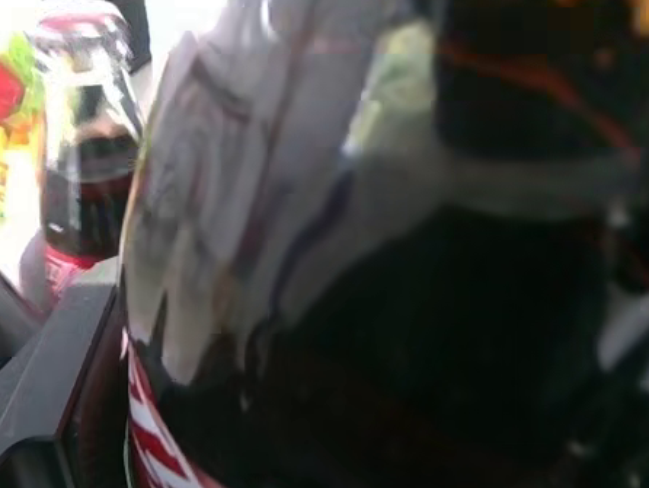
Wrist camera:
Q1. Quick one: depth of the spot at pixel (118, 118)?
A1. around 6.9 inches

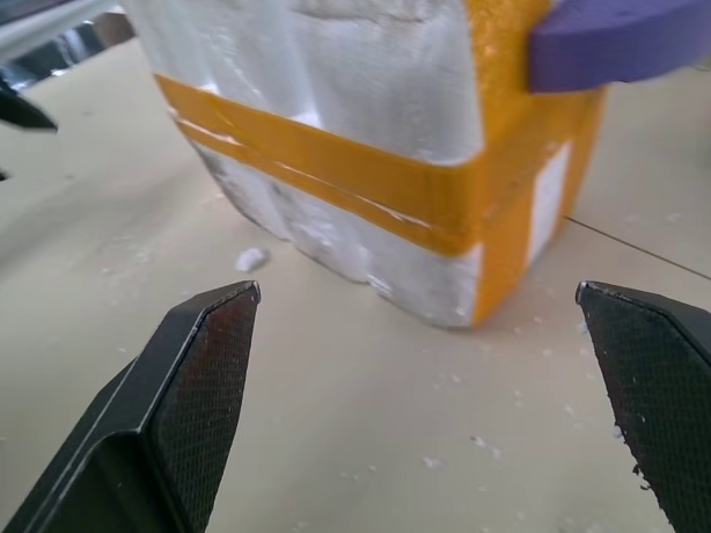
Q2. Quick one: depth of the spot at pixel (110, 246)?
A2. around 16.1 inches

